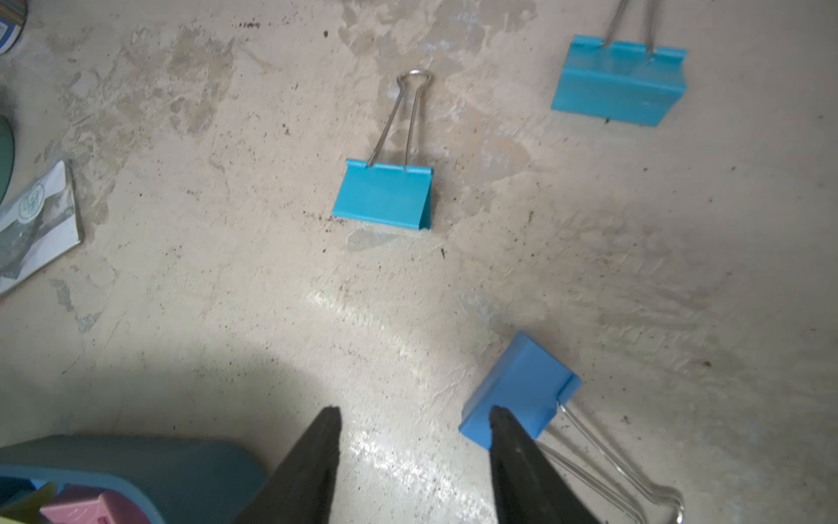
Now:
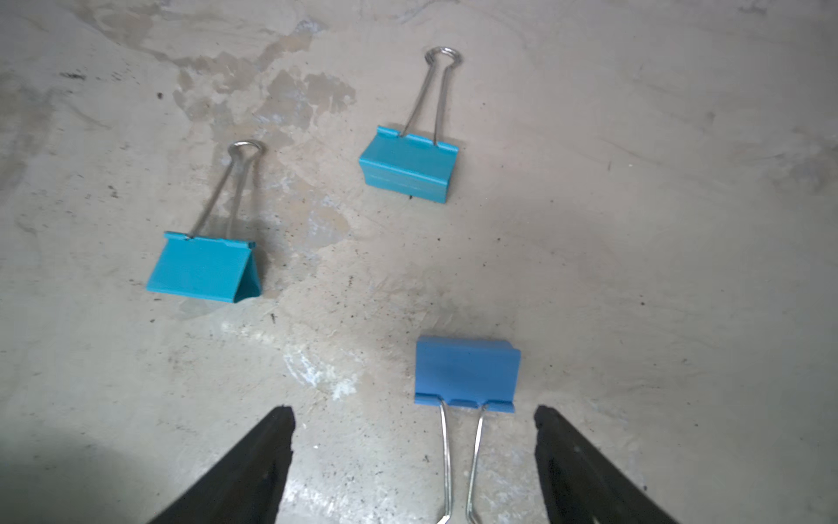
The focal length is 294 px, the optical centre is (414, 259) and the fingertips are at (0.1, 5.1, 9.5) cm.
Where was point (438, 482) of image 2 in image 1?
[642, 448]
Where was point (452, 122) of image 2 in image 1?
[665, 28]
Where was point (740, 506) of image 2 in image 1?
out of view
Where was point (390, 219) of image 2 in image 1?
[580, 148]
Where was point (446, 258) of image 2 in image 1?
[655, 192]
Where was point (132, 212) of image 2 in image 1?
[303, 148]
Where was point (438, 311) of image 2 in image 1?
[643, 254]
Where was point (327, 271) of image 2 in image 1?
[503, 205]
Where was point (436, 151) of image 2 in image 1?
[652, 60]
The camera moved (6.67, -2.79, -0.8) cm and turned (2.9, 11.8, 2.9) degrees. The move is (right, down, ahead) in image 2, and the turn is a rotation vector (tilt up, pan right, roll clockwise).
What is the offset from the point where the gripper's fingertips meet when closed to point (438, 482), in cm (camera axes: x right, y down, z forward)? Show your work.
Same point in image 1: (642, 448)
Lens distortion: small
Corrected for the turn = (642, 448) rotated by (-2.9, -11.8, -2.9) degrees = (571, 435)
Shift in x = 571 - 438 = 133 px
Pixels from centre = 571 - 414 = 157 px
Depth = (focal length * move right - pixels from centre * move ahead) / shift = (294 * 6.67 - 157 * (-0.8)) / 133 = (1960.98 - (-125.6)) / 133 = 2086.58 / 133 = 15.7 cm
Right of the camera: about 1.3 cm
Down from the camera: about 11.1 cm
Offset = (right, down, depth) - fingertips = (1.3, 11.1, 15.7) - (0.1, 5.1, 9.5) = (1.2, 6.0, 6.2) cm
Is that point where the fingertips would close? no
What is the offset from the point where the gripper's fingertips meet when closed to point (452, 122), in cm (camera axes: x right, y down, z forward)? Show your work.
Same point in image 1: (665, 28)
Lens distortion: small
Corrected for the turn = (665, 28) rotated by (-2.9, -11.8, -2.9) degrees = (559, 69)
Shift in x = 559 - 452 = 107 px
Pixels from centre = 559 - 414 = 145 px
Depth = (focal length * move right - pixels from centre * move ahead) / shift = (294 * 6.67 - 145 * (-0.8)) / 107 = (1960.98 - (-116)) / 107 = 2076.98 / 107 = 19.4 cm
Right of the camera: about 2.5 cm
Down from the camera: about -8.4 cm
Offset = (right, down, depth) - fingertips = (2.5, -8.4, 19.4) - (0.1, 5.1, 9.5) = (2.4, -13.5, 9.9) cm
Is that point where the fingertips would close? no
